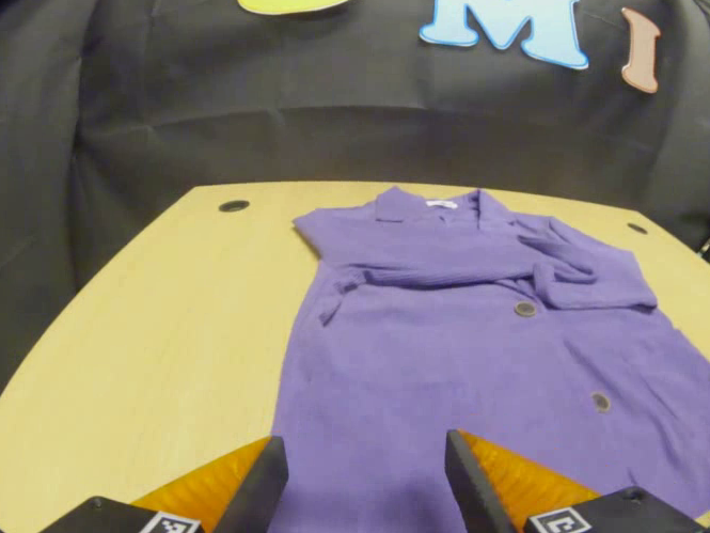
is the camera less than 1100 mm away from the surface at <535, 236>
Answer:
Yes
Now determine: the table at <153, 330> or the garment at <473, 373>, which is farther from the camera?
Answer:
table
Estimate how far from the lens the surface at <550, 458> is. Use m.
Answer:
0.178
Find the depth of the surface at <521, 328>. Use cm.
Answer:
29.7
